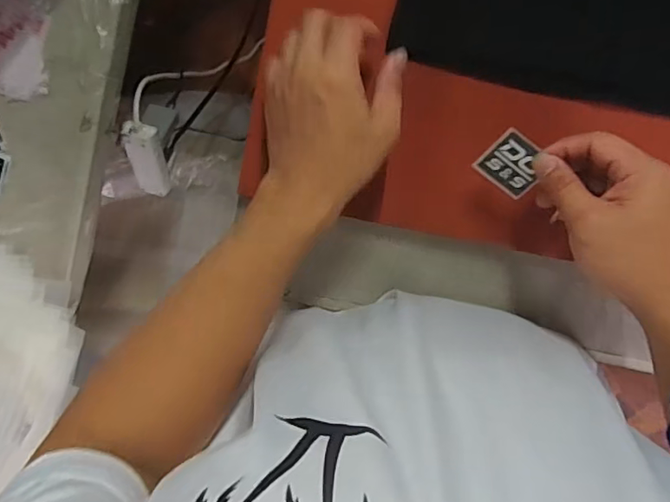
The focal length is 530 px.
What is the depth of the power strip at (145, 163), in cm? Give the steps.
Edge pixels: (134, 120), (157, 196)
True size ~ 10.1 cm
Apparent size = sqrt((157 - 134)**2 + (196 - 120)**2) = 79 px
Depth = focal length * true size / apparent size = 530 * 10.1 / 79 = 67.8 cm
